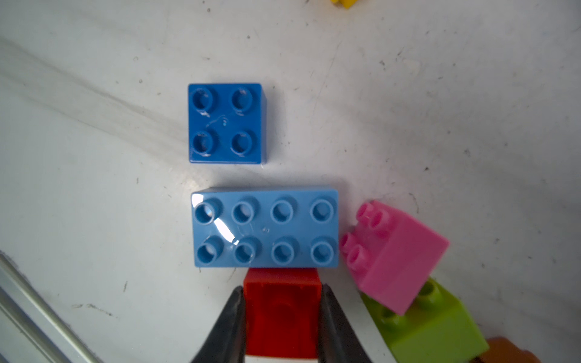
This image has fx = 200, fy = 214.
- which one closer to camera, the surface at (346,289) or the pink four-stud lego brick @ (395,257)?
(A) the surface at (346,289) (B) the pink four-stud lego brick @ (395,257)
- B
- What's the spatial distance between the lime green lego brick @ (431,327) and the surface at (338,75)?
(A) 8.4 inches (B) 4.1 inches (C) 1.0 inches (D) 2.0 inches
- B
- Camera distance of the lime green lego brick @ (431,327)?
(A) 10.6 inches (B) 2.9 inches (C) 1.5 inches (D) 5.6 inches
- B
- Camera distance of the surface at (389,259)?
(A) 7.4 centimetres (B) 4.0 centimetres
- A
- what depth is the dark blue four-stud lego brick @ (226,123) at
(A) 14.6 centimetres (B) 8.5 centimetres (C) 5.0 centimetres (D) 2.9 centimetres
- B
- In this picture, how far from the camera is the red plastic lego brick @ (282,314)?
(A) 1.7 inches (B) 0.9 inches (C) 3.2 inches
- C
